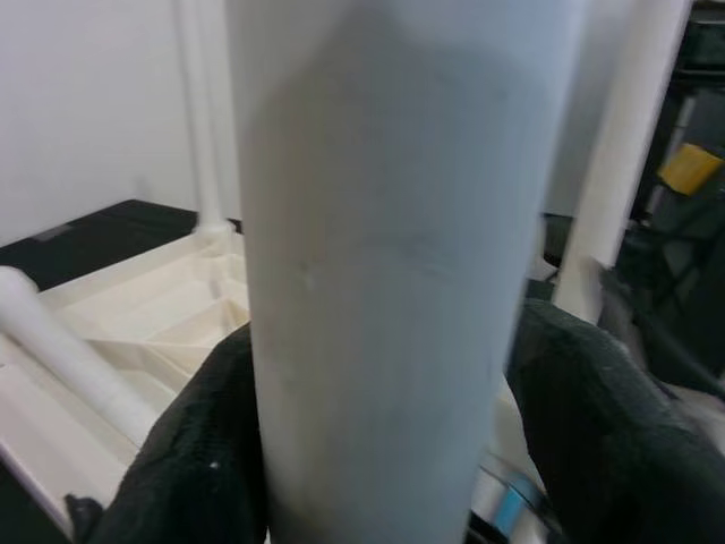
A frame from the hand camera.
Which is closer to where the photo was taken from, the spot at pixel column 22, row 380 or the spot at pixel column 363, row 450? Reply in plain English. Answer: It's the spot at pixel column 363, row 450.
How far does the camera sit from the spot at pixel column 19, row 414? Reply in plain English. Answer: 15.5 in or so.
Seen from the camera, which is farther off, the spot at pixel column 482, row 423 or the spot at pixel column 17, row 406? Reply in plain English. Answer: Farther: the spot at pixel column 17, row 406
